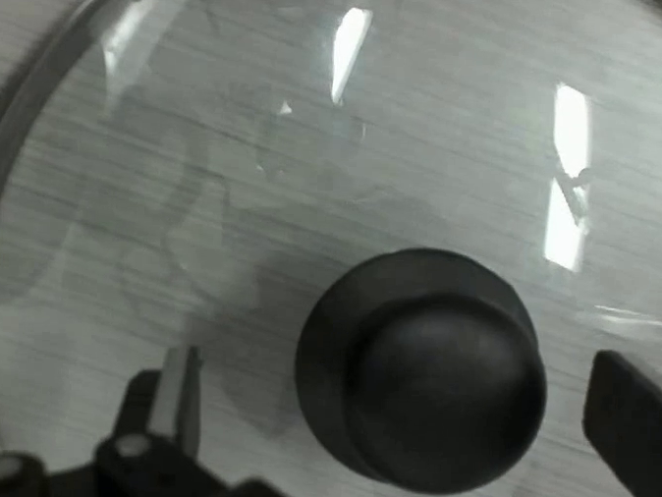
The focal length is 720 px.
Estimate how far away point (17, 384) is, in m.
0.21
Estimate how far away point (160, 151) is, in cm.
20.2
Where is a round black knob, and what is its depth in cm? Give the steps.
Location: (417, 364)
Endpoints: (389, 255), (447, 492)
Size in pixels = sqrt((447 - 389)^2 + (492 - 255)^2) = 244 px
Real size ≈ 5.4 cm
Depth = focal length * real size / size in pixels = 720 * 5.4 / 244 = 15.9 cm
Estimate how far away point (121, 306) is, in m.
0.21
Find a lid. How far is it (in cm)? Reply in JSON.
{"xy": [505, 107], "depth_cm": 20.1}
